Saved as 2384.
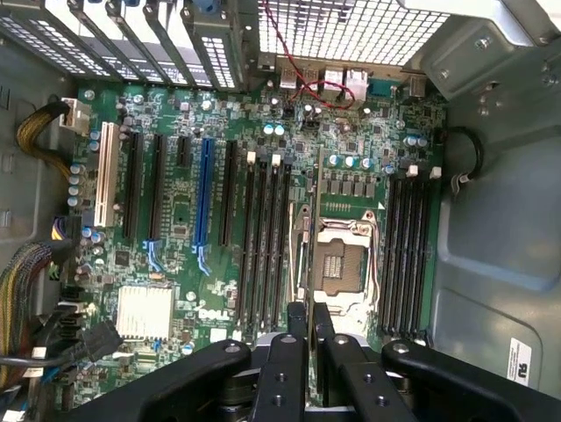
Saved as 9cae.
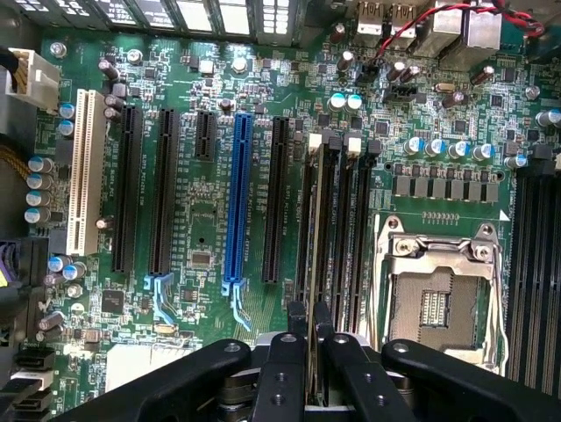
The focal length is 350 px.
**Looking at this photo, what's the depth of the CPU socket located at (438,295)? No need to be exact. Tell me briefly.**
20 centimeters from the camera.

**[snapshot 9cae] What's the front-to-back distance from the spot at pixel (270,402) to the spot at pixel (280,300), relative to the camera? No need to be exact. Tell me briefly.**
12 centimeters more distance.

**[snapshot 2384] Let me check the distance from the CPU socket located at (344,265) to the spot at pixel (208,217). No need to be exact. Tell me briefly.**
Somewhere around 12 centimeters.

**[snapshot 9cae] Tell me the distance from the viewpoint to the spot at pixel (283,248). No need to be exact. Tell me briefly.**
It's about 19 centimeters away.

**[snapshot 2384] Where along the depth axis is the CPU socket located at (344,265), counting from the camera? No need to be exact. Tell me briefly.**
The CPU socket located at (344,265) sits about 30 centimeters away.

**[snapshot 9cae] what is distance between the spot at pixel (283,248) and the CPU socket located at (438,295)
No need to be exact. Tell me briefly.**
About 9 centimeters, straight-line.

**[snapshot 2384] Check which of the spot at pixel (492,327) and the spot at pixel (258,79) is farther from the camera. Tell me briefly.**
The spot at pixel (258,79) sits farther back.

